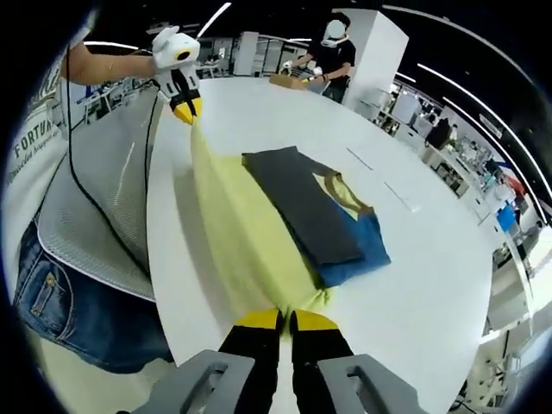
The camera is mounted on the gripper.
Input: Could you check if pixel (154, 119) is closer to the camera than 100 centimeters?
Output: Yes.
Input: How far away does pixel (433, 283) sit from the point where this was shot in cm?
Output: 27.2
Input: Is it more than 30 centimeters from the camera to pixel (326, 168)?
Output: Yes.
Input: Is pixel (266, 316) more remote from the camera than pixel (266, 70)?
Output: No.
